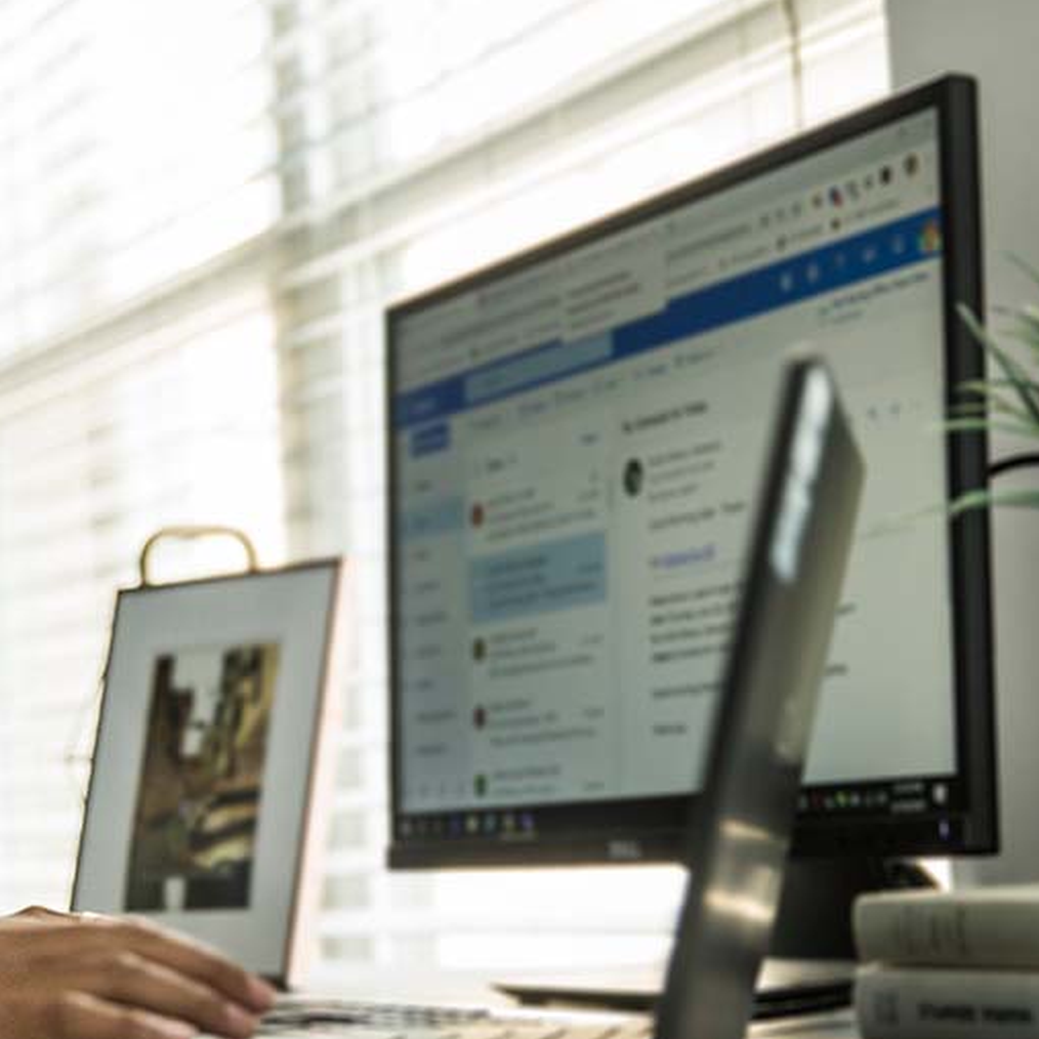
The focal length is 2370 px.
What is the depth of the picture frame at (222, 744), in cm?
171.8
